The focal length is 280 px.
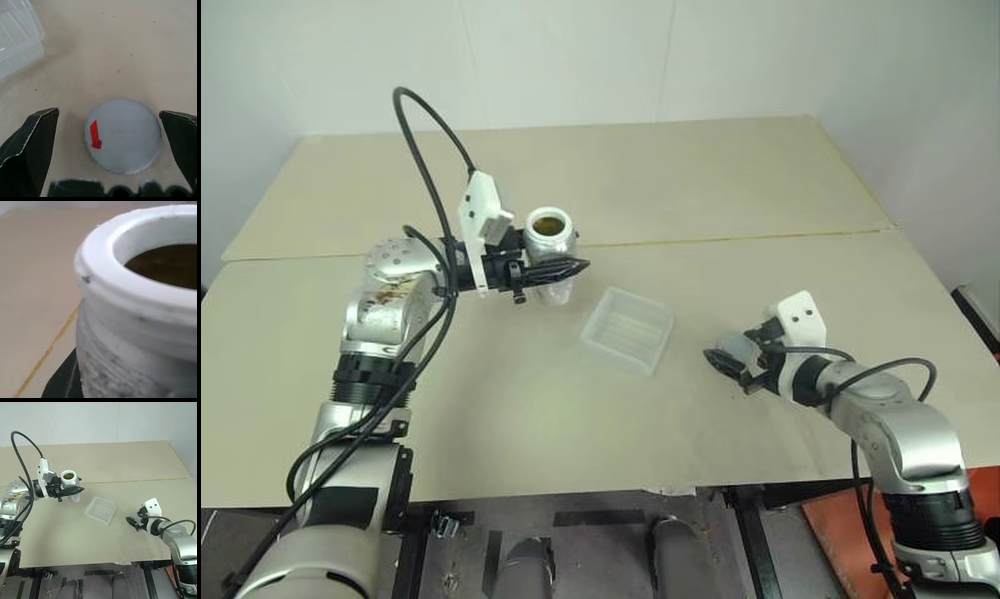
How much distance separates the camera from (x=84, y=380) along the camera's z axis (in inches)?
2.40

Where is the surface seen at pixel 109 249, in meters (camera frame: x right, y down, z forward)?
(0.002, -0.010, 0.058)

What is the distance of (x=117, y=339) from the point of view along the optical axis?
56 millimetres

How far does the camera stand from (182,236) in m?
0.061

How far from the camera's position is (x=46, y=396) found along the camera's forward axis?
66 mm

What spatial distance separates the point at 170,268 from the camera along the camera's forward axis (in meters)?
0.068

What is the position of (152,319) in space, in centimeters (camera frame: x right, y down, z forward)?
(1.0, 0.4, 4.9)

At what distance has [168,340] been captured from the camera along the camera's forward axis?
49 mm

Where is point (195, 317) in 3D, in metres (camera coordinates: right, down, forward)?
(0.017, 0.003, 0.046)

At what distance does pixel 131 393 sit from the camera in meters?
0.057

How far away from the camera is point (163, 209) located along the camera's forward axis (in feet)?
0.195

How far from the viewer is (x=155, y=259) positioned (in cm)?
6.6
